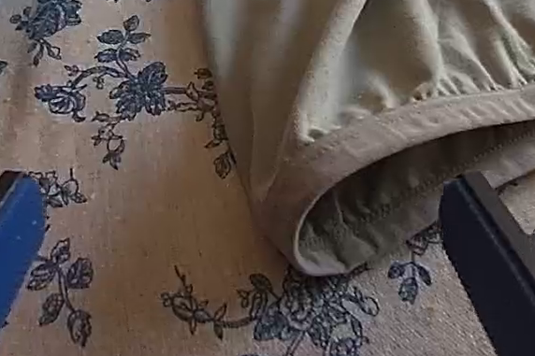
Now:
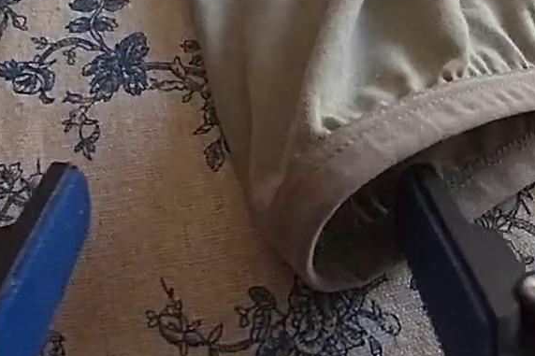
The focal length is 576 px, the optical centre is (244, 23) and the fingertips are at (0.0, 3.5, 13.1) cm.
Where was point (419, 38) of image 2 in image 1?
[398, 65]
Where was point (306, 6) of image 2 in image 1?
[302, 38]
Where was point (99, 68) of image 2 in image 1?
[124, 92]
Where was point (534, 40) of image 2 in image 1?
[504, 66]
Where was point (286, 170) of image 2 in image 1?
[277, 173]
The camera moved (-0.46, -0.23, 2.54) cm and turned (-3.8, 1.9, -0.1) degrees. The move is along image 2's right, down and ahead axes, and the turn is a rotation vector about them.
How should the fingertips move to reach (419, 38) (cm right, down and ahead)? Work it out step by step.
Match in image 1: (398, 65)
Lens distortion: small
Without the rotation = (398, 65) rotated by (3.8, -1.9, 0.1) degrees = (377, 27)
Disparity in x = 377 − 419 = -42 px
Pixels from centre = 377 − 244 = 133 px
Depth = (focal length × move right − pixels from centre × move ahead) ÷ disparity = (576 × (-0.46) − 133 × 2.54) ÷ (-42) = (-264.96 − 337.82) ÷ (-42) = -602.78 ÷ (-42) = 14.4 cm
Right of the camera = (x − centre x) × depth ÷ focal length = (419 − 244) × 14.4 ÷ 576 = 4.4 cm
Down from the camera = (y − centre y) × depth ÷ focal length = (38 − 23) × 14.4 ÷ 576 = 0.4 cm
Offset = (right, down, depth) − fingertips = (4.4, 0.4, 14.4) − (0.0, 3.5, 13.1) = (4.4, -3.1, 1.3) cm
Between the fingers? no
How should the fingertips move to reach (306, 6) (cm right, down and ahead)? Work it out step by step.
Match in image 1: (302, 38)
Lens distortion: small
Without the rotation = (302, 38) rotated by (3.8, -1.9, 0.1) degrees = (283, 0)
Disparity in x = 283 − 306 = -23 px
Pixels from centre = 283 − 244 = 39 px
Depth = (focal length × move right − pixels from centre × move ahead) ÷ disparity = (576 × (-0.46) − 39 × 2.54) ÷ (-23) = (-264.96 − 99.06) ÷ (-23) = -364.02 ÷ (-23) = 15.8 cm
Right of the camera = (x − centre x) × depth ÷ focal length = (306 − 244) × 15.8 ÷ 576 = 1.7 cm
Down from the camera = (y − centre y) × depth ÷ focal length = (6 − 23) × 15.8 ÷ 576 = -0.5 cm
Offset = (right, down, depth) − fingertips = (1.7, -0.5, 15.8) − (0.0, 3.5, 13.1) = (1.7, -4.0, 2.7) cm
Between the fingers? no
